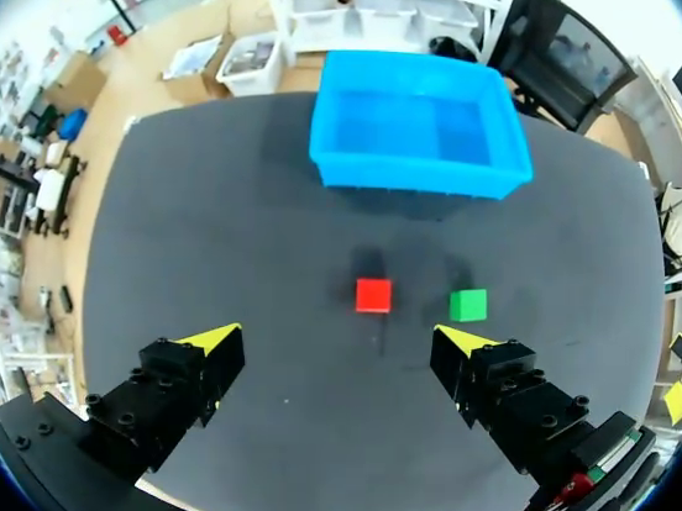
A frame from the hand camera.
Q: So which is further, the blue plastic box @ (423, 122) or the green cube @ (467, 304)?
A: blue plastic box
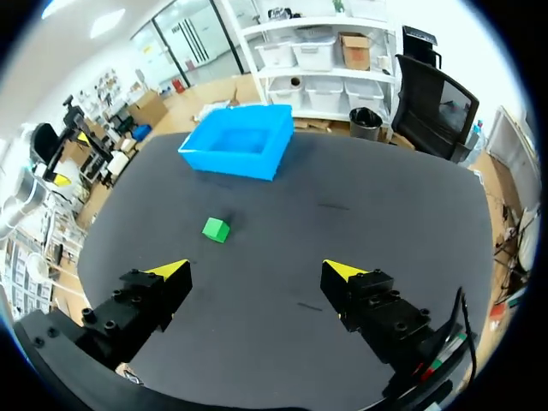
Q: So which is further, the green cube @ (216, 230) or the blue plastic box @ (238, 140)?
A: blue plastic box
